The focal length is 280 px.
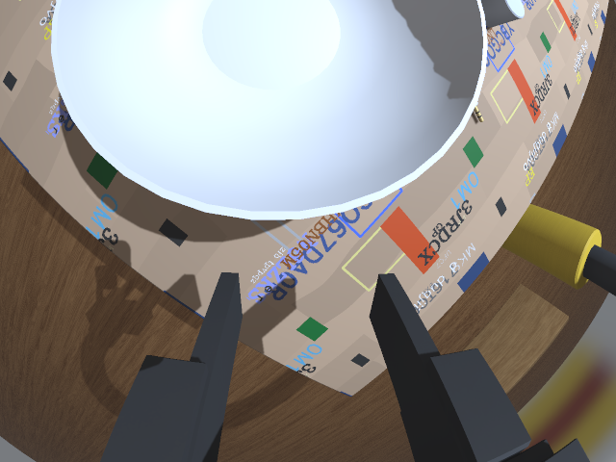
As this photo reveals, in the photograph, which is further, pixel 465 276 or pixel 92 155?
pixel 465 276

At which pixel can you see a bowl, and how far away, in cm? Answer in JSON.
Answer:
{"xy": [269, 95], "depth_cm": 13.1}

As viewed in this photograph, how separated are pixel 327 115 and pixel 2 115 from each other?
226mm

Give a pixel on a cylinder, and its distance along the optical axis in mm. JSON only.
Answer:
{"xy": [501, 12], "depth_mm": 116}

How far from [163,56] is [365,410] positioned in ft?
6.024

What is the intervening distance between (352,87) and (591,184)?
2.566 meters

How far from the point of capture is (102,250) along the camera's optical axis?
84.3cm

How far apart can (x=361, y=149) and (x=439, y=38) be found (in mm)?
77

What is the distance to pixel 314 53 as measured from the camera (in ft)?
0.422

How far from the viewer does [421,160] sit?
102 millimetres

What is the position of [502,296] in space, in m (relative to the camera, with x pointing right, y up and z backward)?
(1.204, -0.400, -1.375)

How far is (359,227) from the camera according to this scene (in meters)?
0.170

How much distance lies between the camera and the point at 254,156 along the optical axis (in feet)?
0.397

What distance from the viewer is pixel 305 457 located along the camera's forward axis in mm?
1539

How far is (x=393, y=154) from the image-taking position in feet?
0.371

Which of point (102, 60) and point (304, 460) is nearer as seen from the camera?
point (102, 60)

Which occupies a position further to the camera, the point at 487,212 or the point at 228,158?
the point at 487,212

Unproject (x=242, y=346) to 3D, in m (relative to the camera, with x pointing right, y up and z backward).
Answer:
(-0.279, -0.500, -1.092)

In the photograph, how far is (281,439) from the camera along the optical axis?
139.4 centimetres
